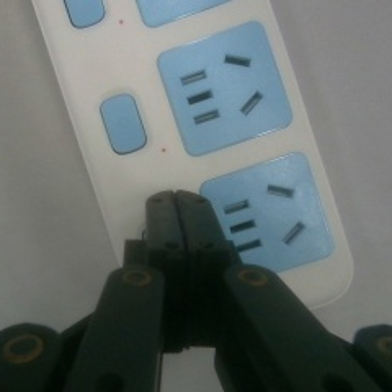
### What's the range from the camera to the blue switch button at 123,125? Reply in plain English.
About 109mm.

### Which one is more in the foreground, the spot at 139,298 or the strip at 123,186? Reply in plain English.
The spot at 139,298 is closer.

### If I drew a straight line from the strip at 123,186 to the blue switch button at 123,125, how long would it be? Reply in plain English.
About 19mm, straight-line.

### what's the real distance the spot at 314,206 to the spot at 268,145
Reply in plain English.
About 23mm, straight-line.

